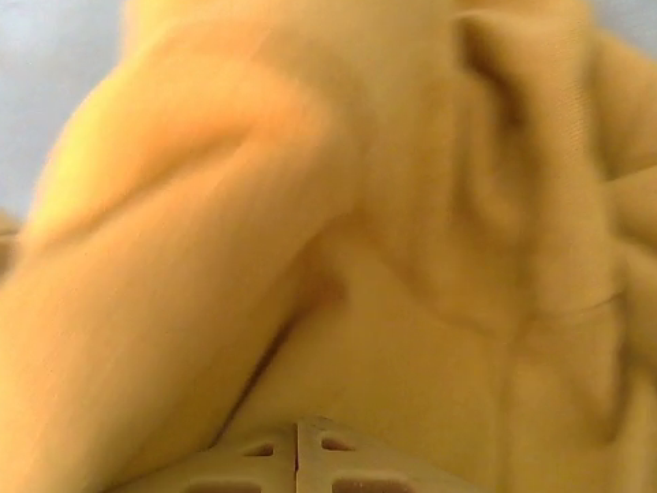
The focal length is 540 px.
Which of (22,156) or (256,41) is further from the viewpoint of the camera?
(22,156)

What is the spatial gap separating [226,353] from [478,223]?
0.212 ft

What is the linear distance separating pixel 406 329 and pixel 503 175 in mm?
40

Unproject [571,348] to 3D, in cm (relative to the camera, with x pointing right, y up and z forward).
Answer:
(4.9, -2.1, 11.0)

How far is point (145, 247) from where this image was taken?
6.3cm

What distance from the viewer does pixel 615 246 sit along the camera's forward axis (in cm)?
10.8

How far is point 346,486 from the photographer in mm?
72

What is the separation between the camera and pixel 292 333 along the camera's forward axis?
0.097m

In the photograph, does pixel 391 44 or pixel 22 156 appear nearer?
pixel 391 44

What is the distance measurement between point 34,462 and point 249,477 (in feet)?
0.087

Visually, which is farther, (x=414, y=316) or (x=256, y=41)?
(x=414, y=316)

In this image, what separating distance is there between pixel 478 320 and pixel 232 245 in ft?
0.224

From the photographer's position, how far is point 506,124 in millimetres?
120

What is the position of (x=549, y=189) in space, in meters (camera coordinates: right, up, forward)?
(0.045, 0.012, 0.111)

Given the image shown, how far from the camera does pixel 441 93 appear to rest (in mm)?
113

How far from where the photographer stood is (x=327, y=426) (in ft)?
0.285

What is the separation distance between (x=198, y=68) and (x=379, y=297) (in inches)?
2.24

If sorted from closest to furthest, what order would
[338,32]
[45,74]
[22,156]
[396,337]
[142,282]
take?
[142,282] → [338,32] → [396,337] → [45,74] → [22,156]

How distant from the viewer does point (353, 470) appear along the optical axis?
73mm

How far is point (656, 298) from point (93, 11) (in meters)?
0.264

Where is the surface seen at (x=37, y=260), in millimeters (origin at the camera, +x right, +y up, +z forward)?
(-35, -2, 63)

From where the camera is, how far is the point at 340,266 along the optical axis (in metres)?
0.101

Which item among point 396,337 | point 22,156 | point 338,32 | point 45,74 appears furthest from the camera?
point 22,156
